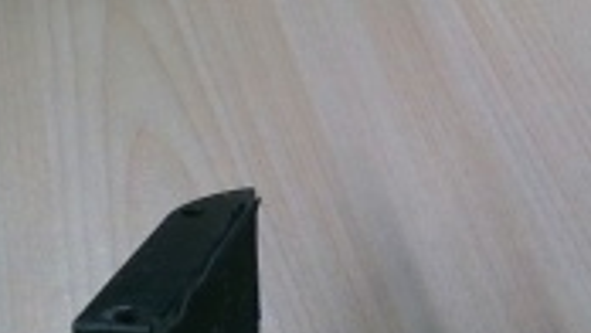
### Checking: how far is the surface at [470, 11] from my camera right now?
17.2 cm

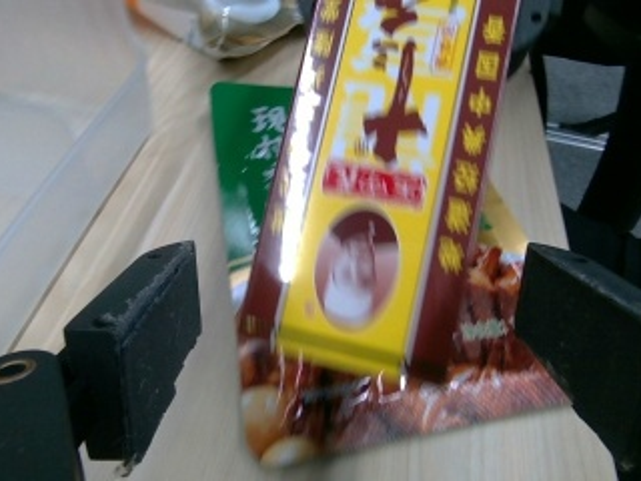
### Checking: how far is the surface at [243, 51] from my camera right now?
30.1 cm

